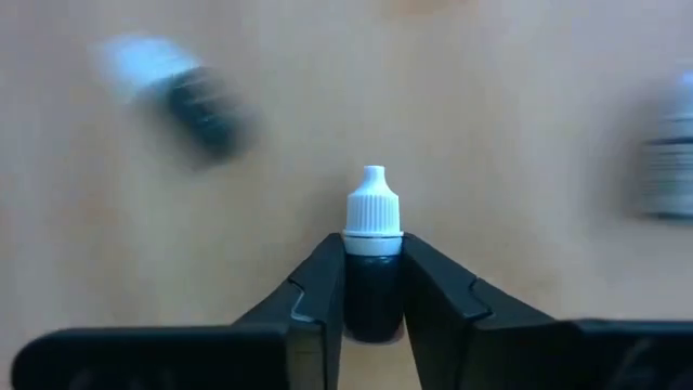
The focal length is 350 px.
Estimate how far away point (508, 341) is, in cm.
4.9
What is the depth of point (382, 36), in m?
0.106
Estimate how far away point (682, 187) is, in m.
0.104
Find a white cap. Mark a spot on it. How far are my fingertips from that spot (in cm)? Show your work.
Where the fingertips would meet: at (378, 254), depth ≈ 10.9 cm
White cap: at (371, 232), depth ≈ 9.0 cm
Forward = object depth - fingertip depth = 9.0 - 10.9 = -1.9 cm
Right of the fingertips ≈ -0.4 cm
Down from the fingertips ≈ -0.9 cm
Total distance = sqrt(forward^2 + right^2 + down^2) = sqrt((-1.9)^2 + (-0.4)^2 + (-0.9)^2) = 2.1 cm
